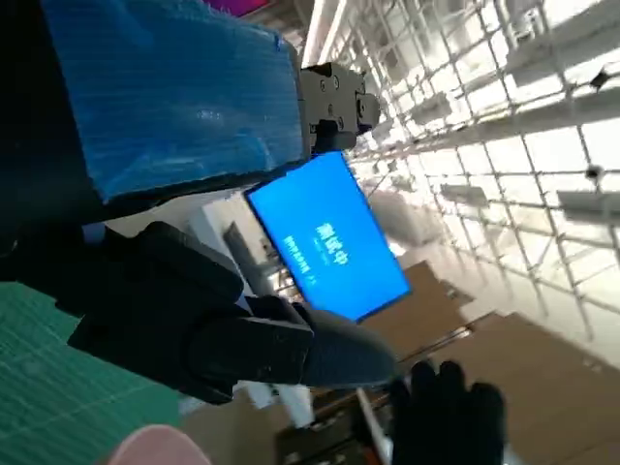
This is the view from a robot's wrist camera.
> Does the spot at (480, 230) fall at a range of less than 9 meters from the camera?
Yes.
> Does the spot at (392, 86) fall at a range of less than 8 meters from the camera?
Yes.
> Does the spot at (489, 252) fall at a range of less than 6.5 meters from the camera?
Yes.
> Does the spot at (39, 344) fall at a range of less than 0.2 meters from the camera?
No.
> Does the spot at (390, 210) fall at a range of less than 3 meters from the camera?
No.
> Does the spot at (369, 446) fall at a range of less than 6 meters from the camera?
Yes.
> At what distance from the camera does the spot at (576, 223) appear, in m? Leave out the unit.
2.95
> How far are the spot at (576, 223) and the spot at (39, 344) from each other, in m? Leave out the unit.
3.52
